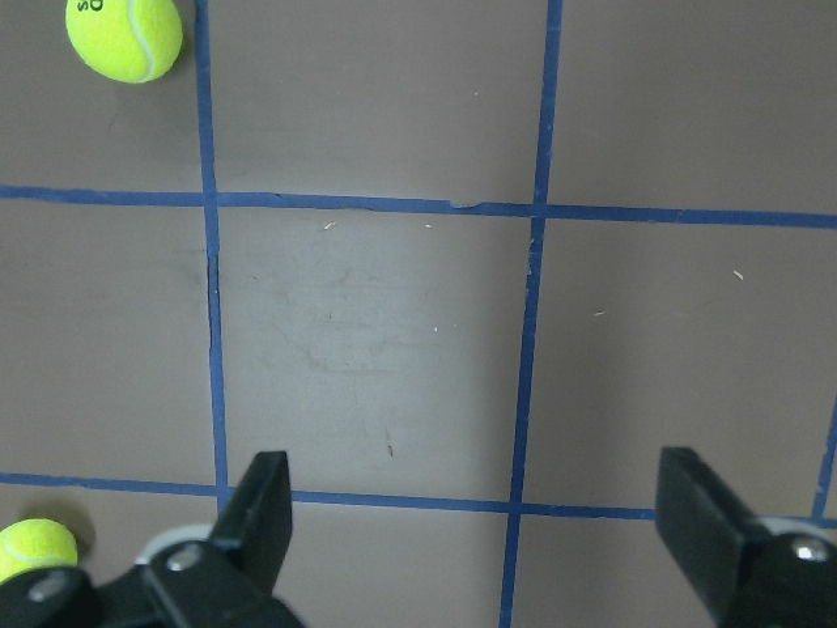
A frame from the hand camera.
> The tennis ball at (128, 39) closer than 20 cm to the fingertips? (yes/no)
no
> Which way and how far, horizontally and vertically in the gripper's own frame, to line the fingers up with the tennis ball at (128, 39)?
left: 19.6 cm, up: 15.5 cm
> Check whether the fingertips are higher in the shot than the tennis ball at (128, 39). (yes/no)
no
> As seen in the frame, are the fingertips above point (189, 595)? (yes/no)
yes
